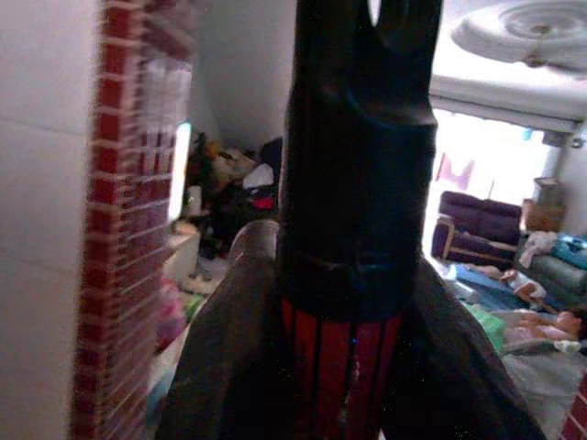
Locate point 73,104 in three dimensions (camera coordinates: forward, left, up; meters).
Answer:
(0.523, 0.316, 0.165)

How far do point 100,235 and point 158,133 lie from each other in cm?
17.4

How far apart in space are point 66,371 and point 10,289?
16.6 centimetres

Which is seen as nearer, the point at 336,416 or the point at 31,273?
the point at 336,416

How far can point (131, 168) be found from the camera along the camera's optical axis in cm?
53.4

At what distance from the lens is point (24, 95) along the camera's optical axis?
531 millimetres

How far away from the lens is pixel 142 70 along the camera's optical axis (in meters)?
0.503

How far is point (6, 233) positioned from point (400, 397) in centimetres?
70.9

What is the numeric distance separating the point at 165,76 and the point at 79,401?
1.791ft

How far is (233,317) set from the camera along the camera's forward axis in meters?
0.060

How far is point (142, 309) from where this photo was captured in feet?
2.112

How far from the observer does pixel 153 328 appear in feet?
2.316

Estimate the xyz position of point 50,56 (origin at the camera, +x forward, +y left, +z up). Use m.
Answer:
(0.511, 0.341, 0.229)

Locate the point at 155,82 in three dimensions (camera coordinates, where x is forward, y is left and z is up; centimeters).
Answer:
(53.5, 20.6, 20.2)

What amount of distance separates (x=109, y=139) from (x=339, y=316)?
1.784 ft

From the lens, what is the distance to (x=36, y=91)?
52.7cm

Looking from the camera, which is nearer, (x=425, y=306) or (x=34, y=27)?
(x=425, y=306)

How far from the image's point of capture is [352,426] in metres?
0.063

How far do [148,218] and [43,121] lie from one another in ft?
0.653

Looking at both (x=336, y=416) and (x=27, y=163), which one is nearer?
(x=336, y=416)

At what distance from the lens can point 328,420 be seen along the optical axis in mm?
63
